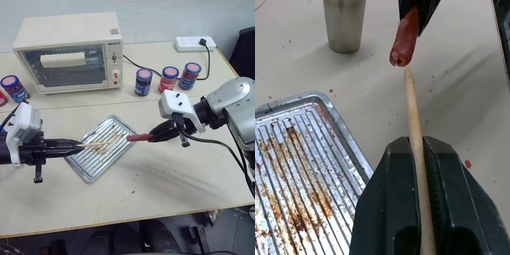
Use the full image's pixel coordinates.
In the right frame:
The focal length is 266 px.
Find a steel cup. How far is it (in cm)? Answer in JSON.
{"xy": [345, 13], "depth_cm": 33.4}
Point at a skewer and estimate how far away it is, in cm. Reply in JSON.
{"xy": [413, 108], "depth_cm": 11.1}
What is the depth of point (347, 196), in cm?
23.6
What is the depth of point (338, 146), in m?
0.267
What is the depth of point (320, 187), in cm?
24.0
